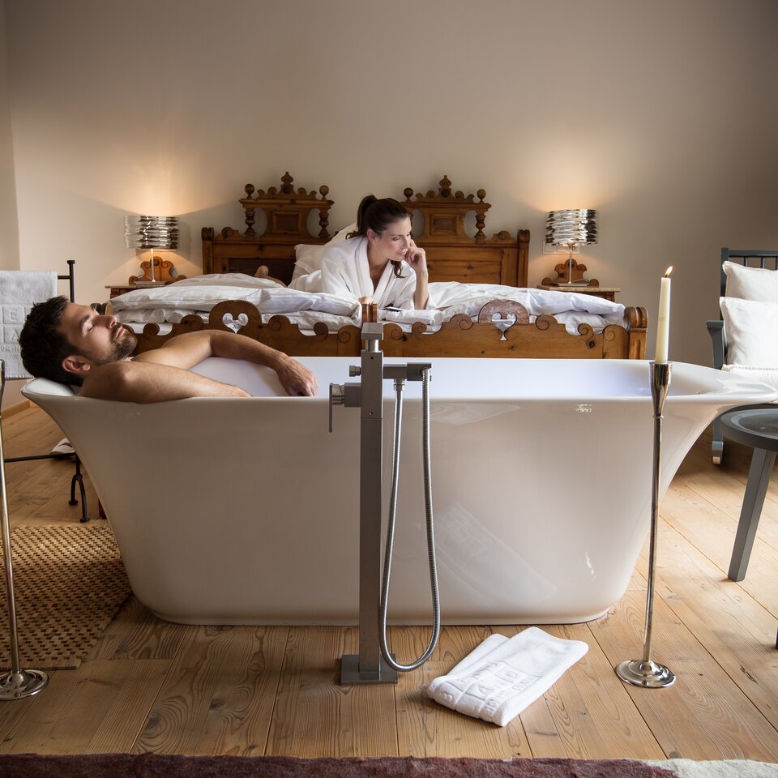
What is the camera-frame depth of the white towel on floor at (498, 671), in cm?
155.2
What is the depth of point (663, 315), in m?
1.418
